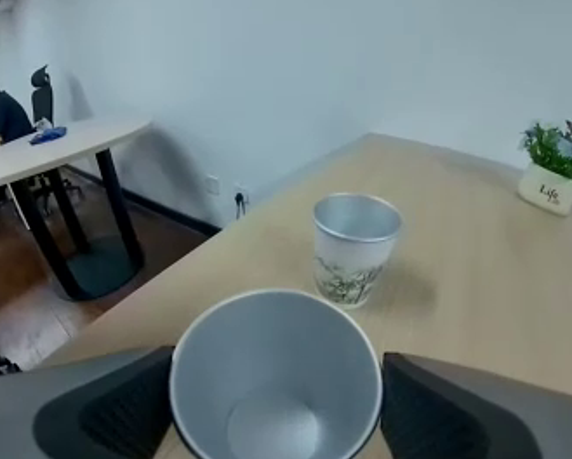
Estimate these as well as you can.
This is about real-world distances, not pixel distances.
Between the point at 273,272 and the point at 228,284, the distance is 2 in.
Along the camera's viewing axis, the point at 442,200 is 17 in out.
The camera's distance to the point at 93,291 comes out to 47 in.
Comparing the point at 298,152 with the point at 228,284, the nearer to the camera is the point at 228,284.
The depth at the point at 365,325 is 9 in.
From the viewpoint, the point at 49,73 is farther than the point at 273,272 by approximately 67 in.
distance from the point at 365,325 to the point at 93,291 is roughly 59 in
